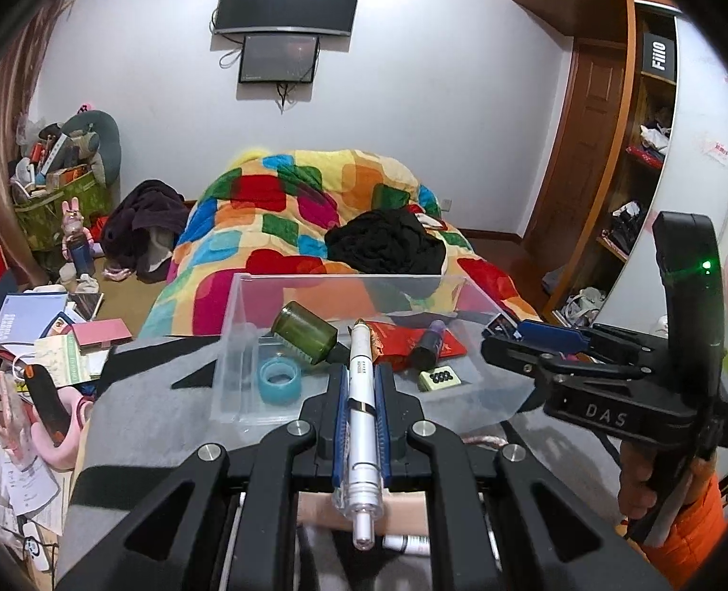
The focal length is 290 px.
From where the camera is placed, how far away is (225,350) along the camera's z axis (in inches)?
6.84

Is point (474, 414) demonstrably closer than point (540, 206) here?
Yes

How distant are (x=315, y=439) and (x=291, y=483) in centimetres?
1.8

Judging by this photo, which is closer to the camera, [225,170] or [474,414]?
[474,414]

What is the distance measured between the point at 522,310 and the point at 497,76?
1.825 metres

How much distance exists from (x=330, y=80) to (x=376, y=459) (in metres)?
1.745

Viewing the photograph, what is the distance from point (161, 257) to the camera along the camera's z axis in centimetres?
73.5

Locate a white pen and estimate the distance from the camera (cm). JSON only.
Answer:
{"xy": [362, 420], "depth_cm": 9.6}

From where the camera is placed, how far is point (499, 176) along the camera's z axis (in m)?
1.974

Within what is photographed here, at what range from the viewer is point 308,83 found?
1.273m

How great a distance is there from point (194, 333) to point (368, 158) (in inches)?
29.99

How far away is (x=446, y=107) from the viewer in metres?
1.544

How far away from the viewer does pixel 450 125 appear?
1.632m

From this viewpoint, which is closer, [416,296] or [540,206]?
[416,296]

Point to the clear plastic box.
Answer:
(241,296)

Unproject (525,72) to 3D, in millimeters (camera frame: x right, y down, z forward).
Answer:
(1184, -1644, 1421)

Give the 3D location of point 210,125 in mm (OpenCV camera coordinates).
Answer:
(-843, -943, 1247)

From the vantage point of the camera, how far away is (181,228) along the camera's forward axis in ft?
2.416

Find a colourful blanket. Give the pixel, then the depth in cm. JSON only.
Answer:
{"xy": [286, 220], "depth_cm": 72.8}

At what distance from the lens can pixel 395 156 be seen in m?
1.704
